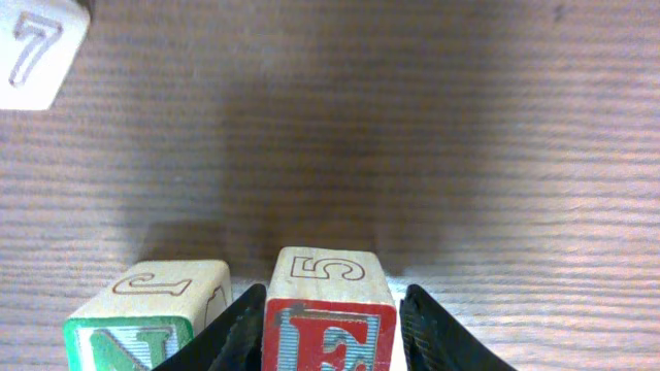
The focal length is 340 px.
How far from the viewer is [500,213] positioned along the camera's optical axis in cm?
10.3

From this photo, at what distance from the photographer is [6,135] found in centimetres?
9.4

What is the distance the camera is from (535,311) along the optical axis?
0.11m

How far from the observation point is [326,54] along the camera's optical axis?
0.302 ft

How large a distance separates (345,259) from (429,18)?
2.78 inches

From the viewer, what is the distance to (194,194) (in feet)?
0.33

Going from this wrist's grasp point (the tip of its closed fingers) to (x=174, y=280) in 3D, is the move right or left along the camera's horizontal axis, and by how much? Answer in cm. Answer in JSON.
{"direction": "left", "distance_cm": 4.2}

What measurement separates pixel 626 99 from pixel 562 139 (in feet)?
0.07

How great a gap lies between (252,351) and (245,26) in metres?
0.09

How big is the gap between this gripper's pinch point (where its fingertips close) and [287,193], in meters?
0.03

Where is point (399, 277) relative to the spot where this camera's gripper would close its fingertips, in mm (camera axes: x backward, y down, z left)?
(-11, -5, -22)

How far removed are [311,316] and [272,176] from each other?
0.04 meters

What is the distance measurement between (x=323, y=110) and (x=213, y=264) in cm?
5.6

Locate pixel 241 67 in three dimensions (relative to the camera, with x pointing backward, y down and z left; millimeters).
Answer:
(-92, -33, 25)

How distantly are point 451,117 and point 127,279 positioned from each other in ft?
0.33

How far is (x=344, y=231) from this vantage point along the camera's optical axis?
103 millimetres

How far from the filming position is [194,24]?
89 millimetres

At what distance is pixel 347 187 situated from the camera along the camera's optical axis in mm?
100

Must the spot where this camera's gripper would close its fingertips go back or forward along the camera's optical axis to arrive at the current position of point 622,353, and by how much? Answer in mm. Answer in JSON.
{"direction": "forward", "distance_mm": 19}

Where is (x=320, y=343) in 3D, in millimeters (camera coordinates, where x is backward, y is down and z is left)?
(-76, 36, 3)

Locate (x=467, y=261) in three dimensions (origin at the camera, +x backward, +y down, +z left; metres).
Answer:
(-0.106, 0.024, -0.043)

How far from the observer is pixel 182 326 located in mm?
75
